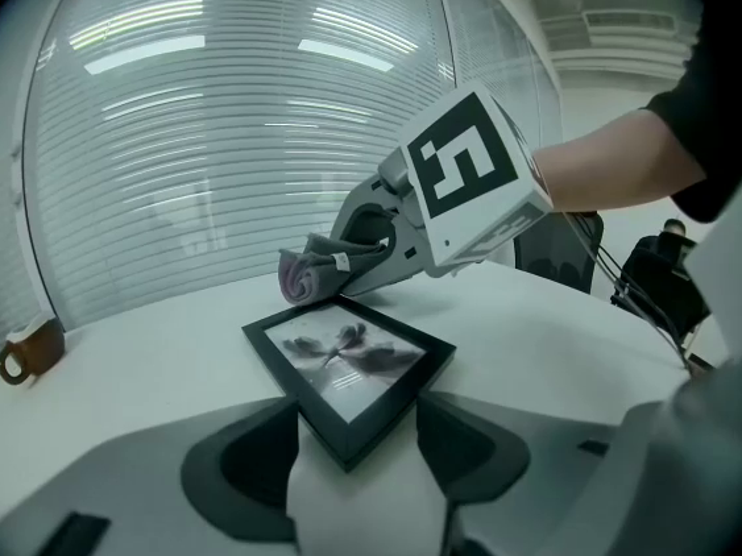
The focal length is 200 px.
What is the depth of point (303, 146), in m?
0.337
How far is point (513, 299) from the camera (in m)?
0.246
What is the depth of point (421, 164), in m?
0.098
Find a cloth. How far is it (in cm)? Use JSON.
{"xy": [311, 277], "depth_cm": 17.2}
